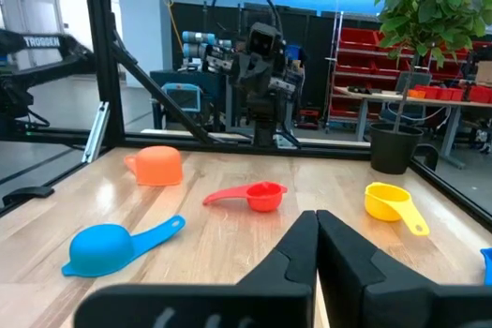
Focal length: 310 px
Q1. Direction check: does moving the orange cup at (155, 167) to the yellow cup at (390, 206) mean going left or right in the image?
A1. right

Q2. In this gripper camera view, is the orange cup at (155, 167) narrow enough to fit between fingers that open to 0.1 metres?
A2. yes

